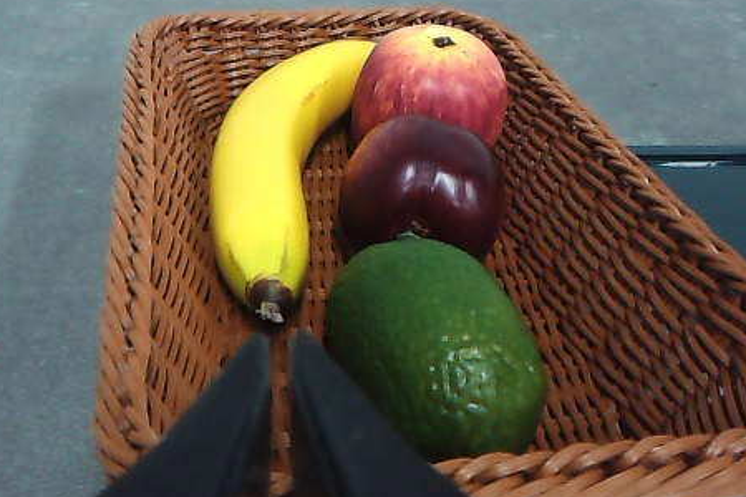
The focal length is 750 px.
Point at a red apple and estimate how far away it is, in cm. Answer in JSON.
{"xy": [431, 70], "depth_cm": 32.0}
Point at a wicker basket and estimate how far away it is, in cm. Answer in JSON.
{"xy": [668, 343], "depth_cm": 24.0}
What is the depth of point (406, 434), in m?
0.20
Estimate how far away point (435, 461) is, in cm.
19.7
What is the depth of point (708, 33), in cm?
55.9
